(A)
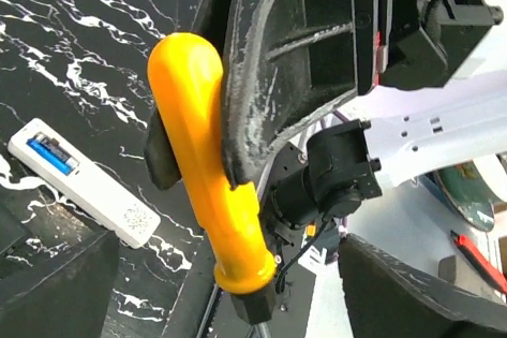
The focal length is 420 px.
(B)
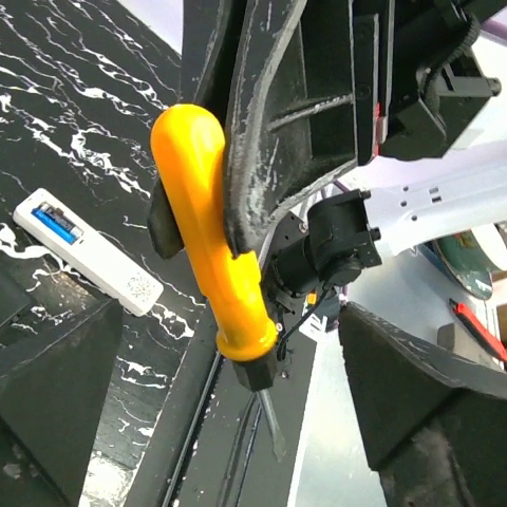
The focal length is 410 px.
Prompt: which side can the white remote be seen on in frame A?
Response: Left

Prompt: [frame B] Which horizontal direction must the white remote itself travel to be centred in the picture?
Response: Right

